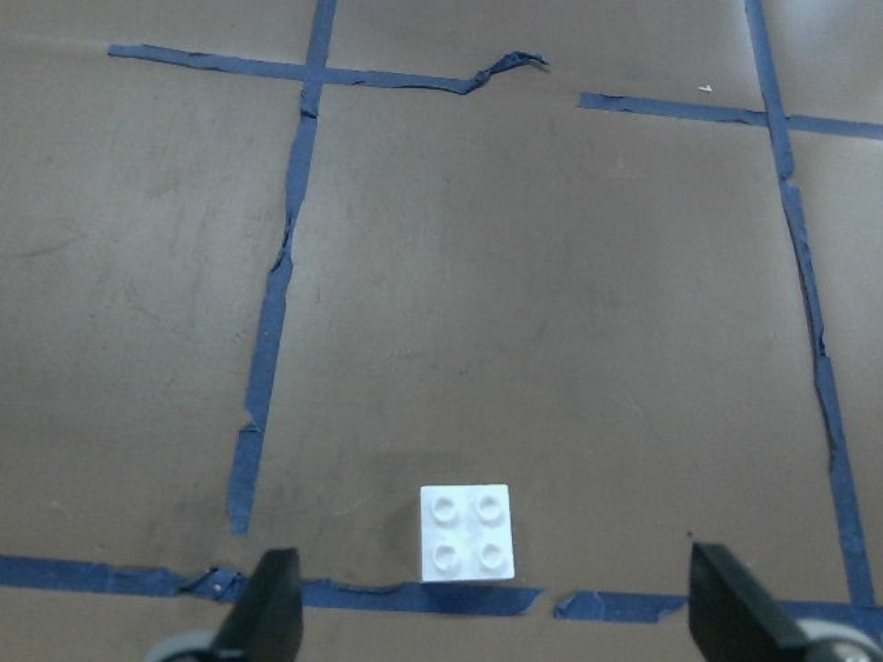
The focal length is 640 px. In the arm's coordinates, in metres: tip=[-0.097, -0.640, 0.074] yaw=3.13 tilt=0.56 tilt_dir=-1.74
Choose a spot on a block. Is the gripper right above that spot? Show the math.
Block: at (464, 517)
Going straight down, the gripper lands at: (463, 581)
Offset right in the image ~ 0.001 m
Offset up in the image ~ 0.020 m
Image right, in the arm's axes = (cos(yaw), sin(yaw)) = (cos(3.13), sin(3.13)) = (-1.000, 0.012)
Image up, in the arm's axes = (-sin(yaw), cos(yaw)) = (-0.012, -1.000)
Move = offset right * image right + offset up * image up = 0.001 * (-1.000, 0.012) + 0.020 * (-0.012, -1.000) = (-0.001, -0.020) m
Target = tip + move = (-0.097, -0.640) + (-0.001, -0.020) = (-0.098, -0.660) m
Distance to move = sqrt((-0.001)**2 + (-0.020)**2) = 0.02002 m
Lined up (within 0.02 m)? 0.02002 >= 0.02, so no
